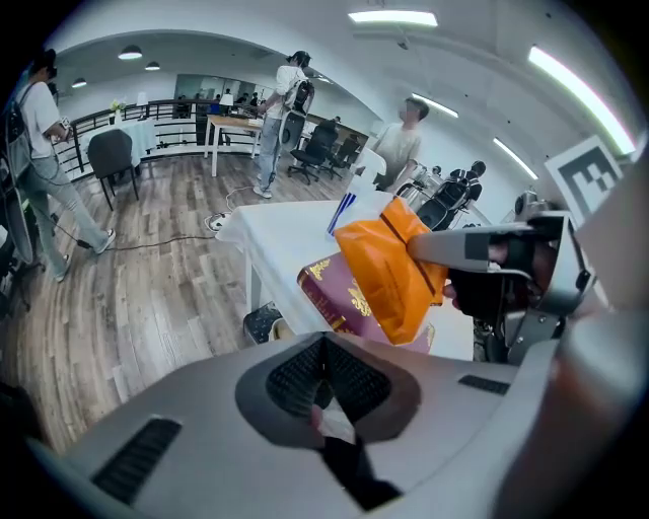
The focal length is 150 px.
### Which sits further from the lens, the surface at (243, 190) or the pack near (390, 269)? Reply in plain English.
The surface at (243, 190), I'd say.

### Tell me the distance from the camera to the surface at (253, 203). Reply in plain English.
161.1 centimetres from the camera.

### Any idea how far the pack near (390, 269) is from the surface at (302, 350)? Reply in plain English.
~10.1 centimetres

### Given the surface at (312, 267) and the surface at (230, 159), return the one farther from the camera. Reply in plain English.
The surface at (230, 159) lies farther out.

### i need the depth for the surface at (351, 282)
Reply in plain English.
I'd estimate 27.5 centimetres.

